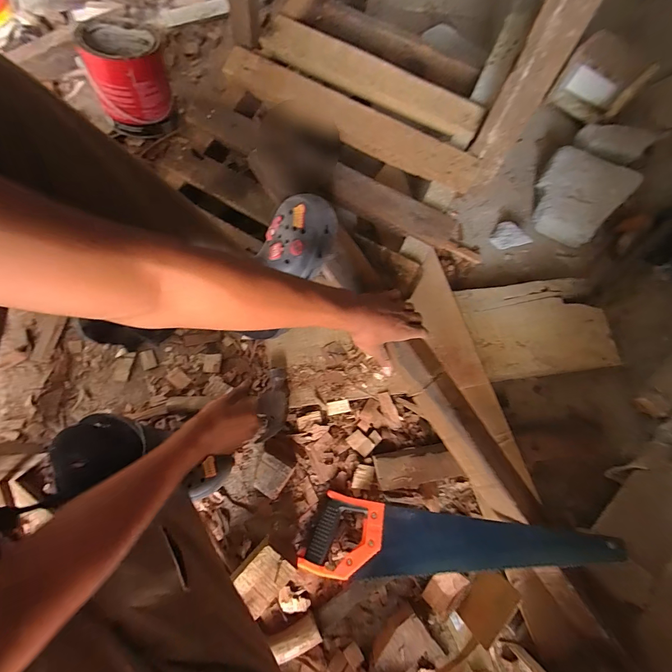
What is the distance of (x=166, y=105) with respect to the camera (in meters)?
0.774

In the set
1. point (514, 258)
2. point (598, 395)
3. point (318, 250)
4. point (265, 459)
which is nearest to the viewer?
point (318, 250)

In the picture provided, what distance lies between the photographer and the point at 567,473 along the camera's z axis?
2.019 feet

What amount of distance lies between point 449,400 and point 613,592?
391 mm

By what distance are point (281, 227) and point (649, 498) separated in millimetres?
744

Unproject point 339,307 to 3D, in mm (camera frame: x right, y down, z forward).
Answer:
(4, -34, 405)

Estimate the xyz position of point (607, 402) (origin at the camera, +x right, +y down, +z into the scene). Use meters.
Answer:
(0.517, 0.127, 0.651)

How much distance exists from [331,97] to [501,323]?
0.538m

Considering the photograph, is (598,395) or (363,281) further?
(598,395)

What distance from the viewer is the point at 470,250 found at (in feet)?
2.439

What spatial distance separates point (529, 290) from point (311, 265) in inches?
18.27

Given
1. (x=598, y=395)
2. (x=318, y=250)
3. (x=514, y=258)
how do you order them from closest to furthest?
(x=318, y=250) < (x=598, y=395) < (x=514, y=258)

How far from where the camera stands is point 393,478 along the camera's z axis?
576 millimetres

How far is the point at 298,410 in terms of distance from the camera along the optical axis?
0.619 m

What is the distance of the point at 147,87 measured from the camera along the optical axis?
2.310ft

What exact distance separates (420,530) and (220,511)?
0.333 metres

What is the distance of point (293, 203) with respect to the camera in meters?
0.490

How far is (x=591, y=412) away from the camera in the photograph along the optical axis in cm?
64.3

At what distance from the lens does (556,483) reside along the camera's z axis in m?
0.610

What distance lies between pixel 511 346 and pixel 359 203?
0.393m

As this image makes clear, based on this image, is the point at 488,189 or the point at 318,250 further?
the point at 488,189

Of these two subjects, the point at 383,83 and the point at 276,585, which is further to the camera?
the point at 383,83

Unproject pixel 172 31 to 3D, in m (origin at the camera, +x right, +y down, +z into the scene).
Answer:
(-0.430, -0.801, 0.898)
